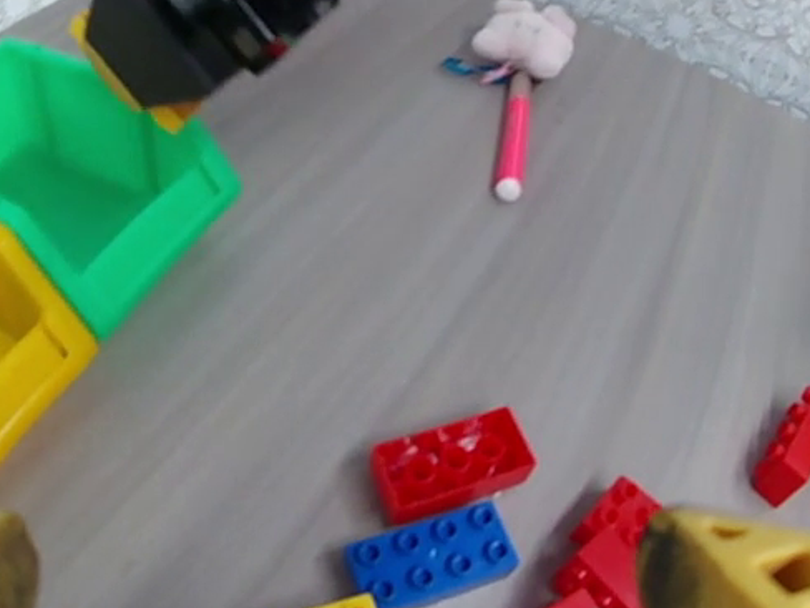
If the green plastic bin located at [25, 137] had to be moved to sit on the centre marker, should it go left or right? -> right
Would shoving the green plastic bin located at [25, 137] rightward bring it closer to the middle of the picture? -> yes
